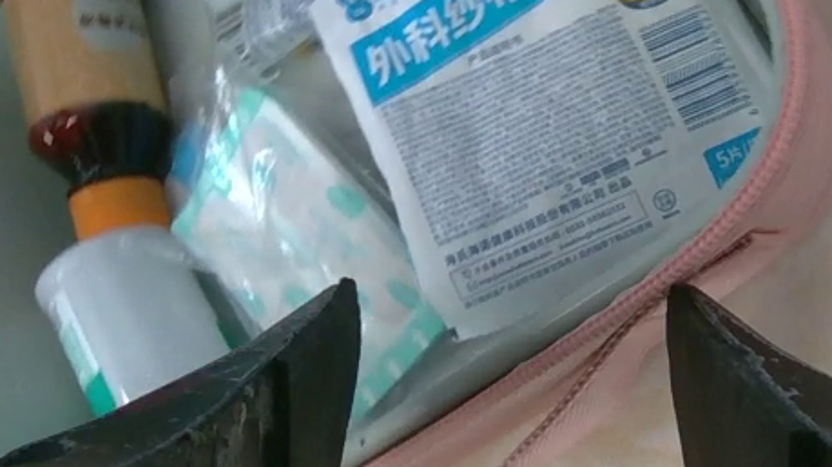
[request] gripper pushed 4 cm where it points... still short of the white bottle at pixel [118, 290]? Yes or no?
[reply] yes
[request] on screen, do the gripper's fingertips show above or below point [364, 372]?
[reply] above
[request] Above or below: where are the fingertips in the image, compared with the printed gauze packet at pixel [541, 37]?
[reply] below
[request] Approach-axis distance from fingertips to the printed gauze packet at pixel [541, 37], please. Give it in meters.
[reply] approx. 0.068 m
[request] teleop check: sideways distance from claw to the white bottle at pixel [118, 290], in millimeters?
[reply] left by 124 mm
